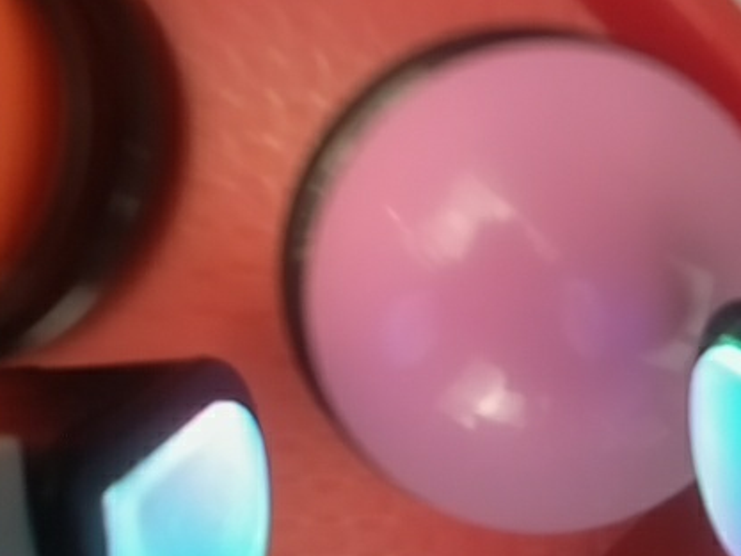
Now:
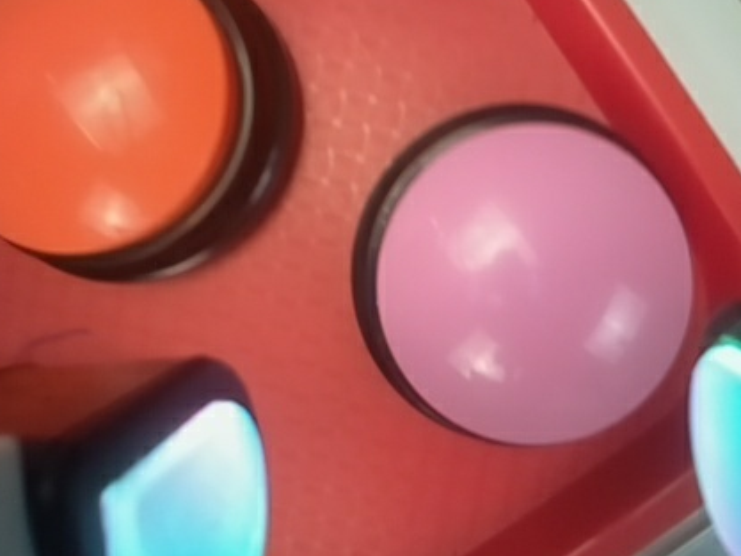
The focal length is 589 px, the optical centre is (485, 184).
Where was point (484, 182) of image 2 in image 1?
[452, 142]
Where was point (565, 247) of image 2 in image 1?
[594, 223]
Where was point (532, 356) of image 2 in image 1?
[569, 396]
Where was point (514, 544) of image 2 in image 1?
out of view
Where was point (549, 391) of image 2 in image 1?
[604, 443]
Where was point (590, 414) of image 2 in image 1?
[668, 464]
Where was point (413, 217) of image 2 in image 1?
[349, 215]
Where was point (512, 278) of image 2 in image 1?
[521, 283]
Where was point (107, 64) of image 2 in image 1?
out of view
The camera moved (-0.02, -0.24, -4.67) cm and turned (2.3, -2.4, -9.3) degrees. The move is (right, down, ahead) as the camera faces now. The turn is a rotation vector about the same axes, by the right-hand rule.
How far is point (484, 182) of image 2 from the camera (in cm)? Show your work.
Match in image 1: (452, 142)
Lens distortion: small
With the camera's turn undone = (452, 142) rotated by (-2.3, 2.4, 9.3) degrees = (482, 163)
Parallax in y = 163 − 182 = -19 px
Pixels from centre = 163 − 184 = -21 px
Depth = (focal length × move down − pixels from centre × move ahead) / parallax = (589 × (-0.24) − (-21) × (-4.67)) / (-19) = (-141.36 − 98.07) / (-19) = -239.43 / (-19) = 12.6 cm
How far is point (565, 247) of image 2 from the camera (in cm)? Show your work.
Match in image 1: (594, 223)
Lens distortion: small
With the camera's turn undone = (594, 223) rotated by (-2.3, 2.4, 9.3) degrees = (610, 267)
Parallax in x = 610 − 565 = 45 px
Pixels from centre = 610 − 485 = 125 px
Depth = (focal length × move right − pixels from centre × move ahead) / parallax = (589 × (-0.02) − 125 × (-4.67)) / 45 = (-11.78 − (-583.75)) / 45 = 571.97 / 45 = 12.7 cm
